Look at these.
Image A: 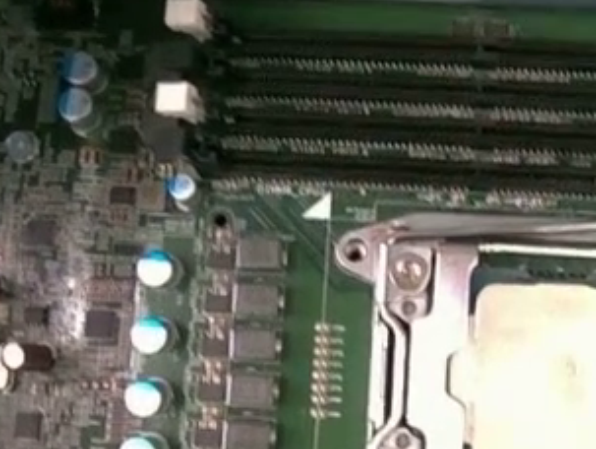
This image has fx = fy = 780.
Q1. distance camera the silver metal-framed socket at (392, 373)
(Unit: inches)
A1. That's 6.8 in.

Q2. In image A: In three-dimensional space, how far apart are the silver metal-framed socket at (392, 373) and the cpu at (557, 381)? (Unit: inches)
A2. approx 1.4 in

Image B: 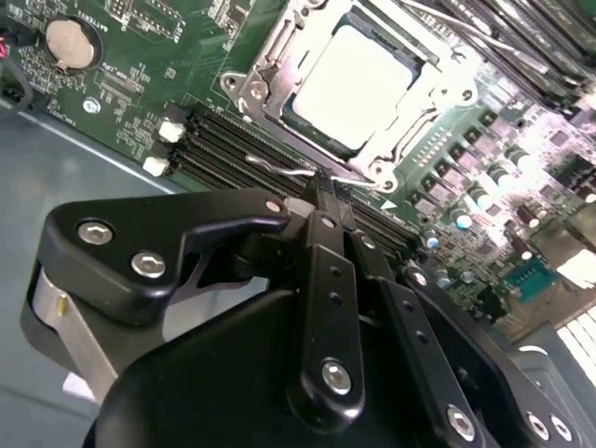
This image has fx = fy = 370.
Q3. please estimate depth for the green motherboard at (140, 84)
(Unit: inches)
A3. Depth: 6.8 in.

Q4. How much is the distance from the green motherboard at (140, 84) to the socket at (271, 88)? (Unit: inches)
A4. Straight line: 2.5 in.

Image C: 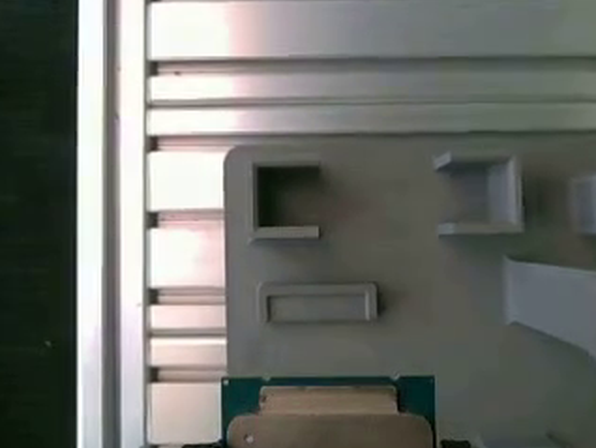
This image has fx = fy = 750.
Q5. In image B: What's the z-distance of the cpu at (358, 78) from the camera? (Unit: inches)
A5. Its depth is about 6.3 in.

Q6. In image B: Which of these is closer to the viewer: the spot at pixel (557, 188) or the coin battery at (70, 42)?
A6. Should be the coin battery at (70, 42).

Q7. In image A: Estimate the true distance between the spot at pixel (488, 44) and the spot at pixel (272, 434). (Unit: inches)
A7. roughly 4.1 in

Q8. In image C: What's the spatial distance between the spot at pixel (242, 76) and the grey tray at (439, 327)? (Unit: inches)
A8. I'd say 6.5 in.

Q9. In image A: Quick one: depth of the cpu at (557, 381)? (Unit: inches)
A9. 6.5 in.

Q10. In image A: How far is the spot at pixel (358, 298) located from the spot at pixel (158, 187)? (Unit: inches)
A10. Just about 2.1 in.

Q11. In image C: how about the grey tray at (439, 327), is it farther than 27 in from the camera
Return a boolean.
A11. False

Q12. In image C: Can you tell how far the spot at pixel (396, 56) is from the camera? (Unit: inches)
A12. It's 15.2 in away.

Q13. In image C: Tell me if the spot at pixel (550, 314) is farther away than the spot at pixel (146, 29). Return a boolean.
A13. False

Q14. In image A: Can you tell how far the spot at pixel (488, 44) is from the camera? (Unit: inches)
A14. It's roughly 7.3 in from the lens.

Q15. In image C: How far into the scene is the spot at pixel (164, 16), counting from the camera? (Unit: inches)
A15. That's 15.3 in.

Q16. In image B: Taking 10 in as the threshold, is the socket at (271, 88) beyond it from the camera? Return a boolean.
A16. False

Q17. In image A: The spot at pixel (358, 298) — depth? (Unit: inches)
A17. Estimated at 7.1 in.

